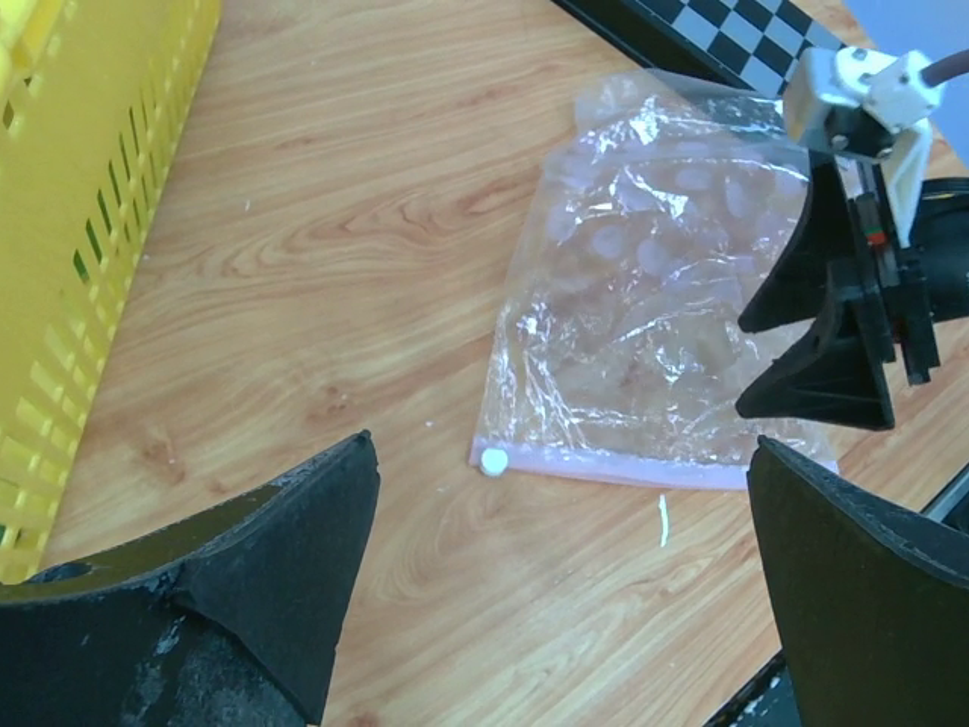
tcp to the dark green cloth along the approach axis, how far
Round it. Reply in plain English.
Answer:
I can't answer that: there isn't a dark green cloth in the photo.
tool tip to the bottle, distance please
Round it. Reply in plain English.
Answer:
No bottle in view, so I can't say.
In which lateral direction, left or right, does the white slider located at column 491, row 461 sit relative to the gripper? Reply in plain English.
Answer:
Easy: left.
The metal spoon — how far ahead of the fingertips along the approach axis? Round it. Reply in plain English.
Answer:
The camera can't see the metal spoon from here.
